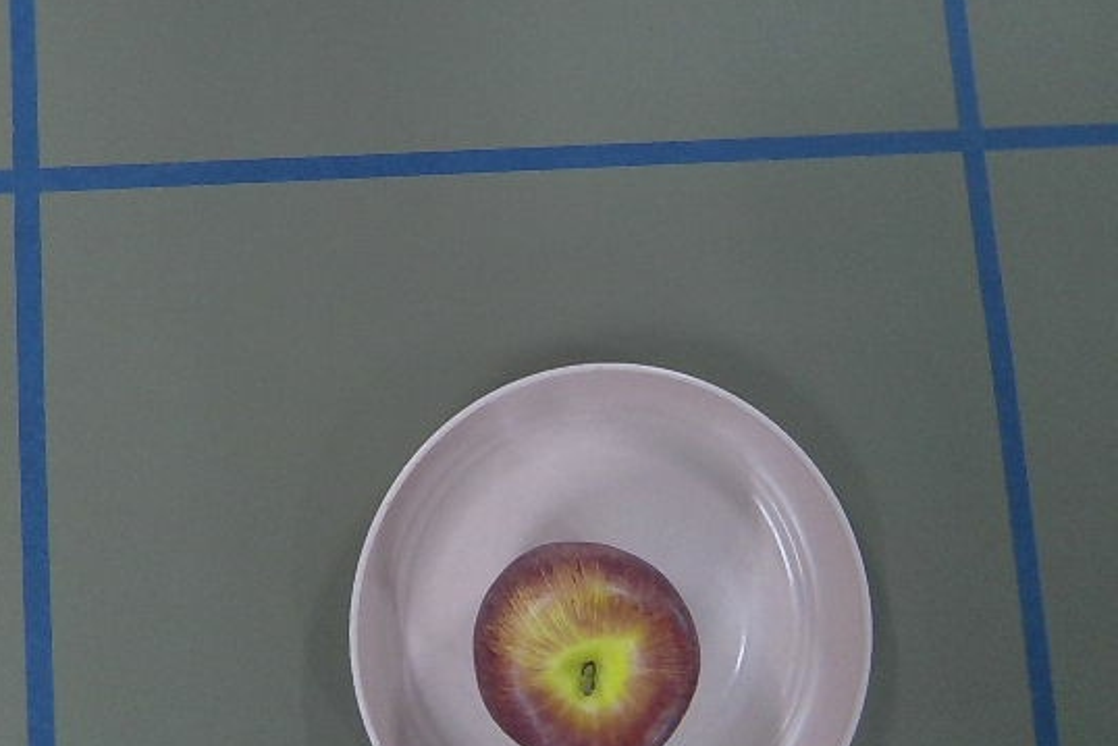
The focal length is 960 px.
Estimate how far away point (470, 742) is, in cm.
38.2
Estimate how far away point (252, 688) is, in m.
0.38
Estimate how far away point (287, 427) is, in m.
0.39
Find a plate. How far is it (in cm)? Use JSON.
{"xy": [649, 462], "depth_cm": 39.6}
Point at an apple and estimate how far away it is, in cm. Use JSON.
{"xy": [584, 638], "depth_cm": 32.2}
